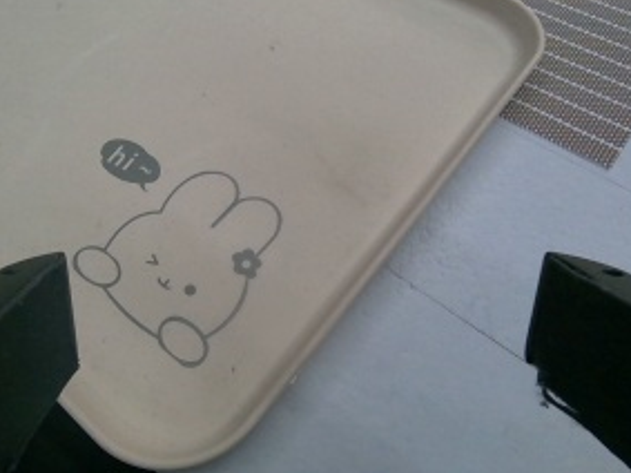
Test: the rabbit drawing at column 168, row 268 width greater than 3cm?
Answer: Yes.
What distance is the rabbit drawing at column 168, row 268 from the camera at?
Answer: 19.0cm.
